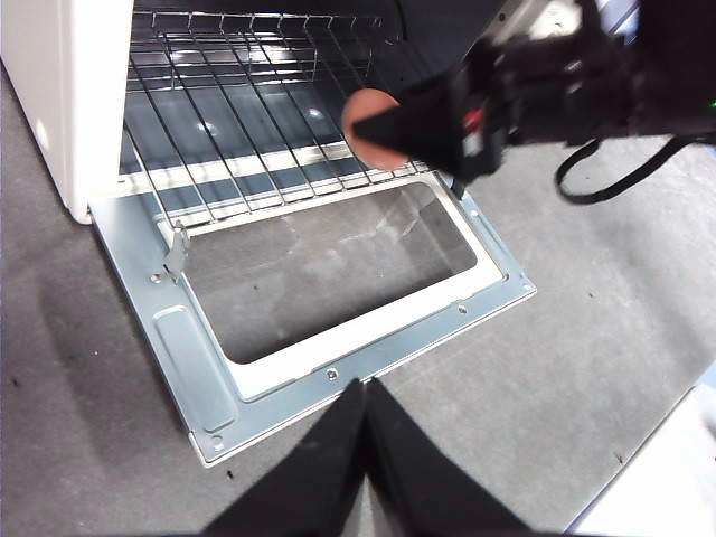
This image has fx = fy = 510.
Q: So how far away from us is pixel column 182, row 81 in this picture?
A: 395 millimetres
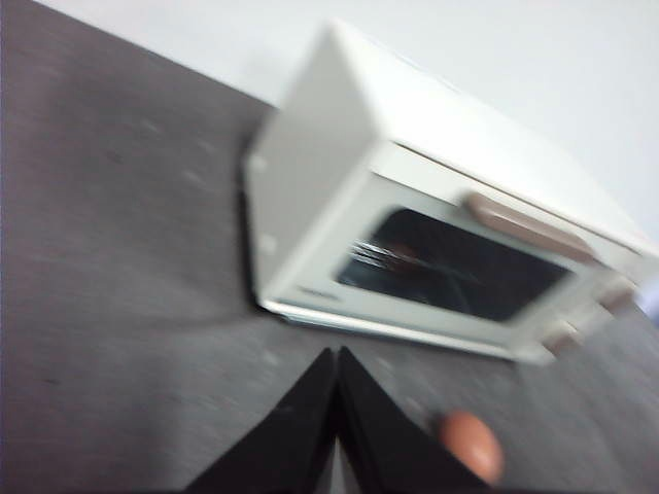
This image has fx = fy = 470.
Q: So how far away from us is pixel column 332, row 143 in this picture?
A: 334 millimetres
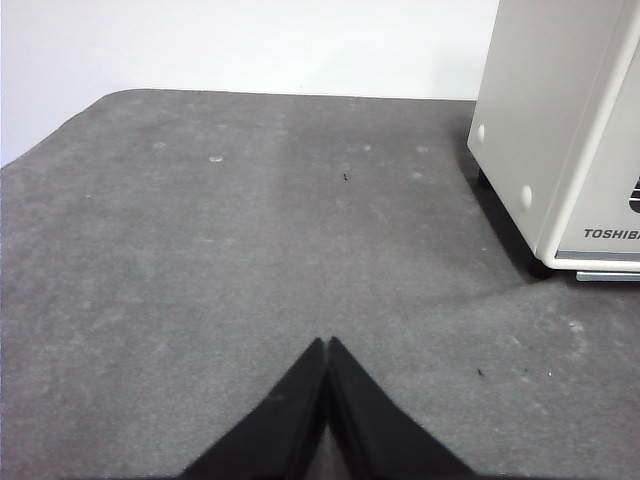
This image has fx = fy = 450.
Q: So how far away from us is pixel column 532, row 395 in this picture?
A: 254 millimetres
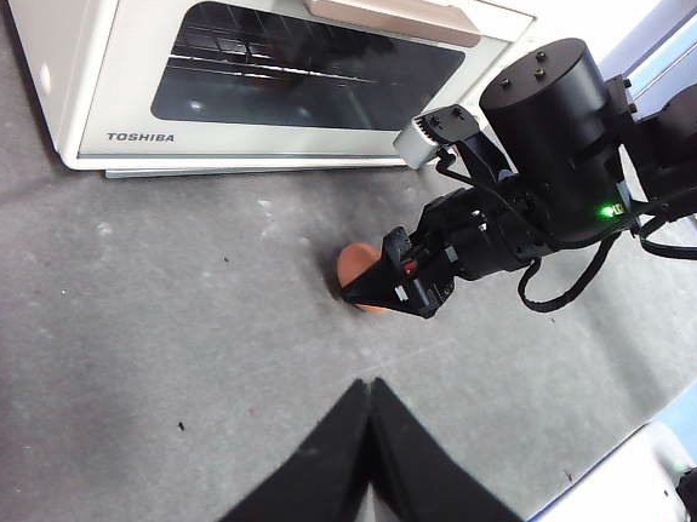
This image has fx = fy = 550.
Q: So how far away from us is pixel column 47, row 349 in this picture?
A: 305 millimetres
